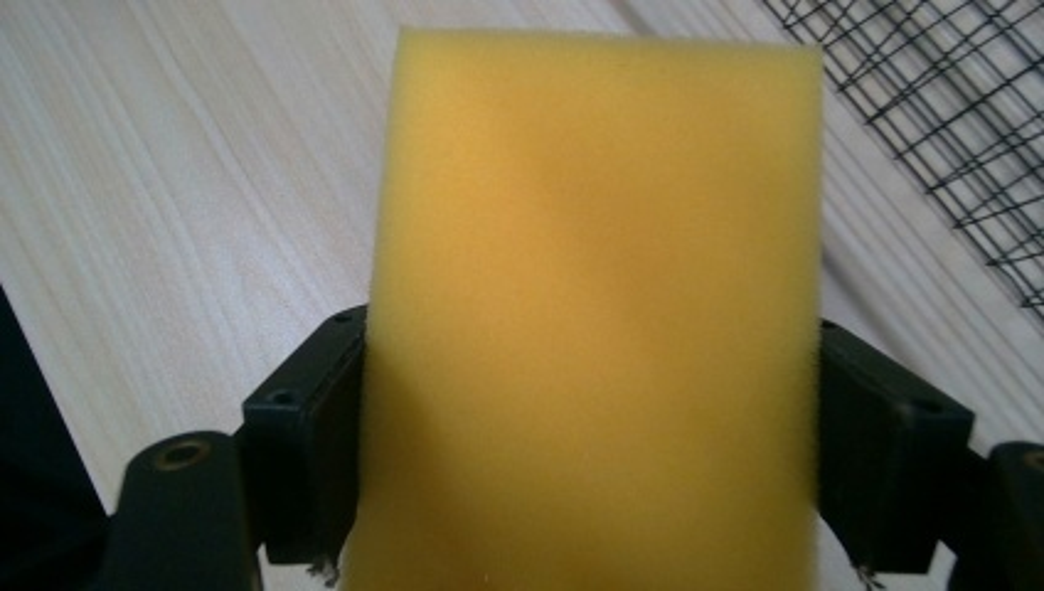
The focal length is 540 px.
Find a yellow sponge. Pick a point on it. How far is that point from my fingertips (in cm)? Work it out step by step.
Where the fingertips would meet: pixel (563, 326), depth ≈ 11.2 cm
Yellow sponge: pixel (592, 321), depth ≈ 7.0 cm
Ahead = object depth − fingertip depth = 7.0 − 11.2 = -4.2 cm
Right of the fingertips ≈ 0.0 cm
Down from the fingertips ≈ -0.3 cm
Distance = √(ahead² + right² + down²) = √((-4.2)² + 0.0² + (-0.3)²) = 4.2 cm
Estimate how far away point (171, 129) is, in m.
0.181
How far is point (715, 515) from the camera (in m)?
0.069
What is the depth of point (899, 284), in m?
0.154
